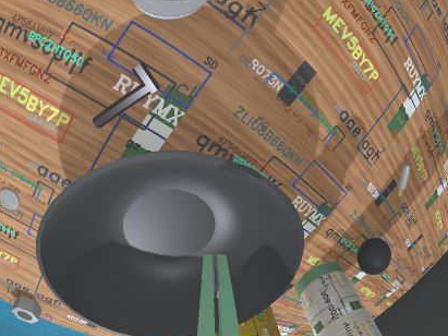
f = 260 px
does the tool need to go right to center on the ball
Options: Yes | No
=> Yes
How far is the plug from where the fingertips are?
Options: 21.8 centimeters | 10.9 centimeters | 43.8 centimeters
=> 21.8 centimeters
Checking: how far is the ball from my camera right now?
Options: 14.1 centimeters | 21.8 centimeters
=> 21.8 centimeters
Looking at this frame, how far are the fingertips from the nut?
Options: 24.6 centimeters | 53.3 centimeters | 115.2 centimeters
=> 24.6 centimeters
